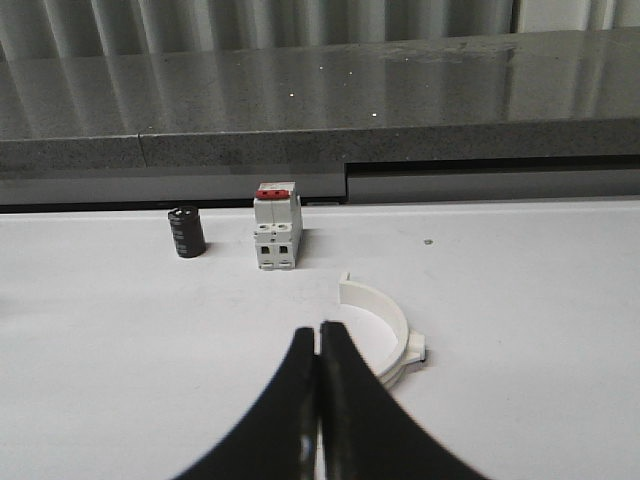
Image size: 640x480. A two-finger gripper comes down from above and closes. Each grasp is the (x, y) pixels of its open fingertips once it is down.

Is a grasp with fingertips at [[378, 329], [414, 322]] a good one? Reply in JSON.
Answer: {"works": true}

